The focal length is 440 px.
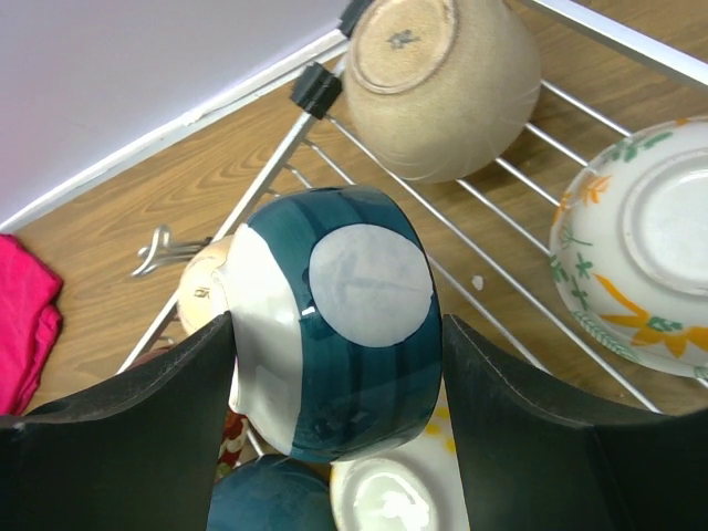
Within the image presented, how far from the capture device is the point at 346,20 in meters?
0.27

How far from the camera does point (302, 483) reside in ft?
0.89

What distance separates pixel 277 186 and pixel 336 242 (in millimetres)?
275

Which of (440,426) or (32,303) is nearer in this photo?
(440,426)

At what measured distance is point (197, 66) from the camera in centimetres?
42.6

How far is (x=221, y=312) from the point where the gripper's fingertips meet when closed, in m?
0.04

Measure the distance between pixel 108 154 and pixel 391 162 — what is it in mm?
466

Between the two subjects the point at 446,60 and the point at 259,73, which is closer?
the point at 446,60

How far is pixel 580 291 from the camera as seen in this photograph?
199 mm

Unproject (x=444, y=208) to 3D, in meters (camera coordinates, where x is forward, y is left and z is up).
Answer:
(0.313, -0.063, 0.043)

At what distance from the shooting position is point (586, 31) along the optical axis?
19.0cm

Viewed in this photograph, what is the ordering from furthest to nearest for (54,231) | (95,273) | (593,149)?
(54,231)
(95,273)
(593,149)

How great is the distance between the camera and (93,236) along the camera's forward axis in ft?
1.84

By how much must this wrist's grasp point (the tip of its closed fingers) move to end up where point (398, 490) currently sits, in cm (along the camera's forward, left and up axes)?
(5.3, -2.6, -8.5)

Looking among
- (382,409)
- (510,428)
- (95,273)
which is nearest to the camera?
(510,428)

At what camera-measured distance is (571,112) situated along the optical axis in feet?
0.90

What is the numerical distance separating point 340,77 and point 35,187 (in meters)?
0.56

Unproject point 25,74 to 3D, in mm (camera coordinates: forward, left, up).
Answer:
(406, 313, 183)

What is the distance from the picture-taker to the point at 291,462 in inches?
11.42

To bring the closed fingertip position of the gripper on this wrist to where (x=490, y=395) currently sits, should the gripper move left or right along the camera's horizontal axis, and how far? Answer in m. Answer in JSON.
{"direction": "right", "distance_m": 0.034}

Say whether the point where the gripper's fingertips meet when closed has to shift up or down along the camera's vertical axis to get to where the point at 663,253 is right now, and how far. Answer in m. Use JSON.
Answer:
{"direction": "up", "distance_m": 0.025}

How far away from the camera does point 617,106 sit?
10.33 inches

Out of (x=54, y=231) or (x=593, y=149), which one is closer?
(x=593, y=149)

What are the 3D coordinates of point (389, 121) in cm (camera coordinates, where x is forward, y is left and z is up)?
(23.0, -1.7, 7.8)

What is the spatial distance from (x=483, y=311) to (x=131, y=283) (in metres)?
0.41

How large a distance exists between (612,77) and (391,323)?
9.37 inches

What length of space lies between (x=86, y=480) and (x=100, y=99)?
0.50m
